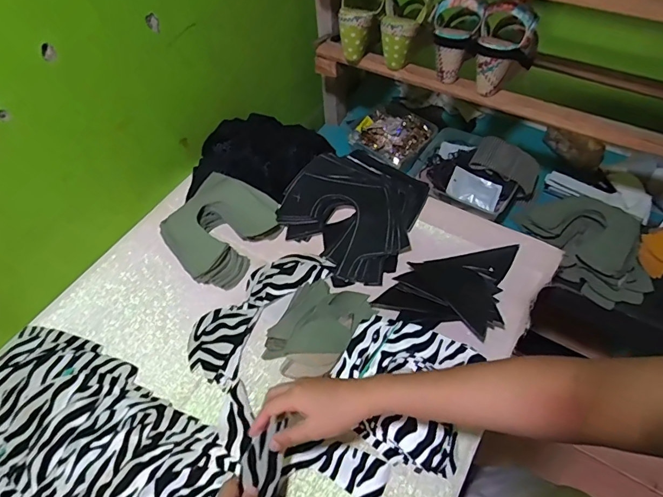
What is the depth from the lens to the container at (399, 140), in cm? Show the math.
Edges: (364, 117), (421, 151)
Real size across the line of sight ≈ 14.9 cm
Size in the image = sqrt((421 - 364)^2 + (151 - 117)^2) = 66 px
Focal length ≈ 430 px
Distance = focal length * real size / size in the image = 430 * 14.9 / 66 = 97.1 cm
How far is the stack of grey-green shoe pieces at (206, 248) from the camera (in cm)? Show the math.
Edges: (187, 273), (266, 194)
Real size across the line of sight ≈ 17.7 cm
Size in the image = sqrt((266 - 187)^2 + (273 - 194)^2) = 112 px
Distance = focal length * real size / size in the image = 430 * 17.7 / 112 = 68.0 cm
